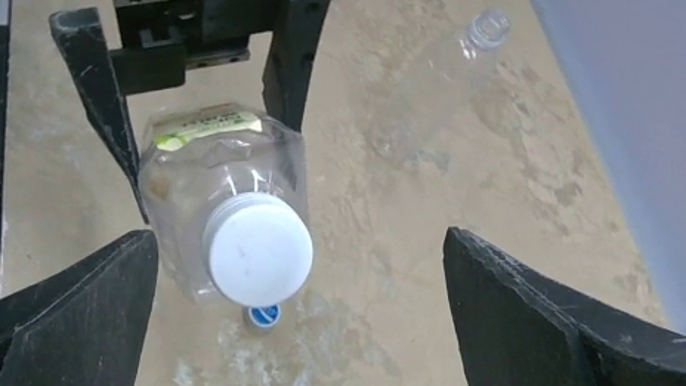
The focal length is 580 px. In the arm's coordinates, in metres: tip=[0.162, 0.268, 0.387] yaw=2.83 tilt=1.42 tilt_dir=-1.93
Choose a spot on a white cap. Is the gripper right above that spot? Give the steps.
White cap: at (257, 243)
Going straight down, the gripper lands at: (241, 313)
Gap right in the picture ≈ 0.002 m
Gap up in the picture ≈ 0.022 m
Picture right, in the arm's axes = (cos(yaw), sin(yaw)) = (cos(2.83), sin(2.83)) = (-0.952, 0.307)
Picture up, in the arm's axes = (-sin(yaw), cos(yaw)) = (-0.307, -0.952)
Move = gap right * picture right + gap up * picture up = 0.002 * (-0.952, 0.307) + 0.022 * (-0.307, -0.952) = (-0.009, -0.020) m
Goal = tip + move = (0.162, 0.268) + (-0.009, -0.020) = (0.153, 0.248) m
Distance to move = sqrt((-0.009)^2 + (-0.020)^2) = 0.022 m
Lined up (within 0.02 m)? 0.022 >= 0.02, so no
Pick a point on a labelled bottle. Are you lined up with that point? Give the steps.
Labelled bottle: at (222, 175)
Going straight down, the gripper lands at: (241, 313)
Gap right in the picture ≈ -0.007 m
Gap up in the picture ≈ 0.065 m
Picture right, in the arm's axes = (cos(yaw), sin(yaw)) = (cos(2.83), sin(2.83)) = (-0.952, 0.307)
Picture up, in the arm's axes = (-sin(yaw), cos(yaw)) = (-0.307, -0.952)
Move = gap right * picture right + gap up * picture up = -0.007 * (-0.952, 0.307) + 0.065 * (-0.307, -0.952) = (-0.013, -0.064) m
Goal = tip + move = (0.162, 0.268) + (-0.013, -0.064) = (0.149, 0.204) m
Distance to move = sqrt((-0.013)^2 + (-0.064)^2) = 0.065 m
Lined up (within 0.02 m)? 0.065 >= 0.02, so no
